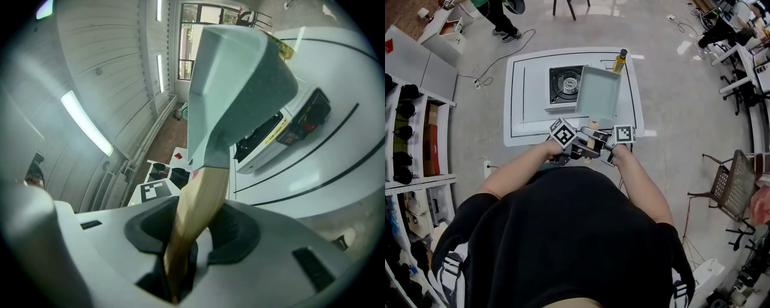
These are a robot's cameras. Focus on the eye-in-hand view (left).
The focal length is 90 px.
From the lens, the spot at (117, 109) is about 1.55m away.
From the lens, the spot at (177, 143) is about 3.00m away.
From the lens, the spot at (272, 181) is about 0.21m away.
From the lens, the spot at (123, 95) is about 1.56m away.
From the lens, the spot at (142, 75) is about 1.88m away.
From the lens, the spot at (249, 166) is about 0.27m away.
